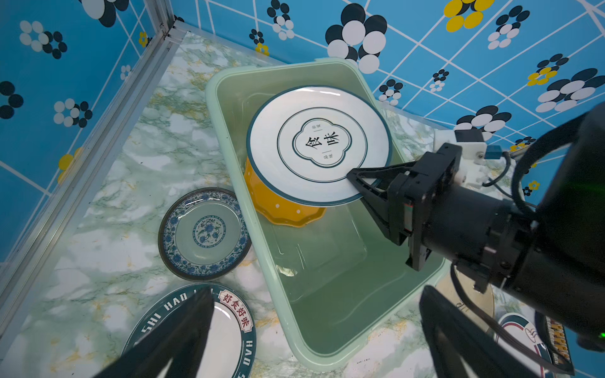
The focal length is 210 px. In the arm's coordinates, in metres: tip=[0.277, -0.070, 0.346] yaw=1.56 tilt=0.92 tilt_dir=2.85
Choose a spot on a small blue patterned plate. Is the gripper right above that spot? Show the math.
Small blue patterned plate: pixel (203, 234)
Going straight down, the gripper lands at: (264, 283)
Offset right in the picture: about -0.092 m
Offset up in the picture: about 0.070 m
Picture right, in the arm's axes = (cos(yaw), sin(yaw)) = (cos(1.56), sin(1.56)) = (0.011, 1.000)
Picture up, in the arm's axes = (-sin(yaw), cos(yaw)) = (-1.000, 0.011)
Move = offset right * picture right + offset up * picture up = -0.092 * (0.011, 1.000) + 0.070 * (-1.000, 0.011) = (-0.071, -0.091) m
Target = tip + move = (0.277, -0.070) + (-0.071, -0.091) = (0.206, -0.161) m
Length of the move = sqrt((-0.071)^2 + (-0.091)^2) = 0.115 m
Lined up (within 0.02 m)? 0.115 >= 0.02, so no
